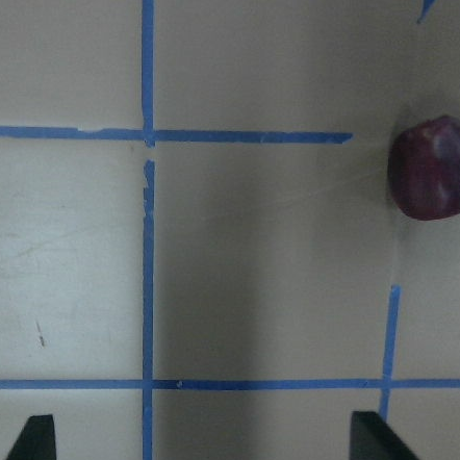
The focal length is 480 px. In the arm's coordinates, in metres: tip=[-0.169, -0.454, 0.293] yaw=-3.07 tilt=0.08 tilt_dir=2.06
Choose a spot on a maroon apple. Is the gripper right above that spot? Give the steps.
Maroon apple: pixel (437, 164)
Going straight down, the gripper lands at: (167, 254)
Offset right in the picture ≈ 0.216 m
Offset up in the picture ≈ 0.078 m
Picture right, in the arm's axes = (cos(yaw), sin(yaw)) = (cos(-3.07), sin(-3.07)) = (-0.997, -0.072)
Picture up, in the arm's axes = (-sin(yaw), cos(yaw)) = (0.072, -0.997)
Move = offset right × picture right + offset up × picture up = 0.216 × (-0.997, -0.072) + 0.078 × (0.072, -0.997) = (-0.210, -0.093) m
Target = tip + move = (-0.169, -0.454) + (-0.210, -0.093) = (-0.379, -0.547) m
Distance to move = √((-0.210)² + (-0.093)²) = 0.230 m
Lined up (within 0.02 m)? 0.230 ≥ 0.02, so no
